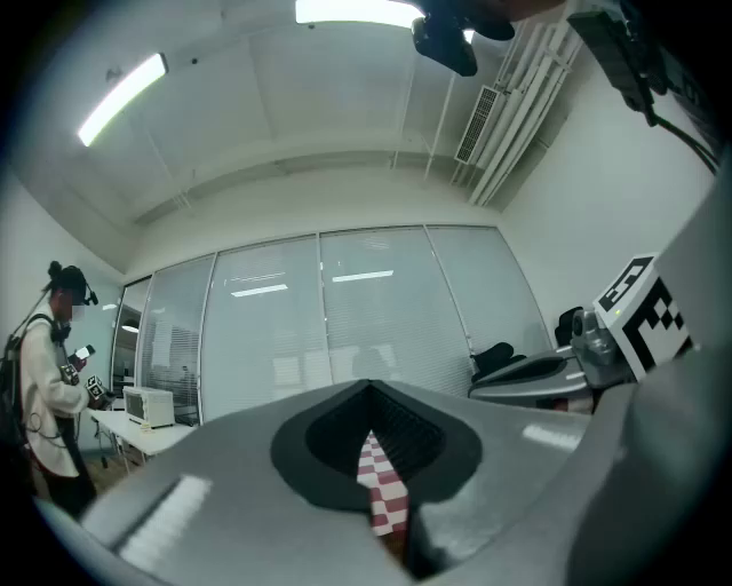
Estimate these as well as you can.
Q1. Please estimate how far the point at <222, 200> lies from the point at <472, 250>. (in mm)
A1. Roughly 3043 mm.

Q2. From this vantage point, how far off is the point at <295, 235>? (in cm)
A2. Depth: 147.2 cm.

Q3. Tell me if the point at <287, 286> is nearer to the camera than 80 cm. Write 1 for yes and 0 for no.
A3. 0

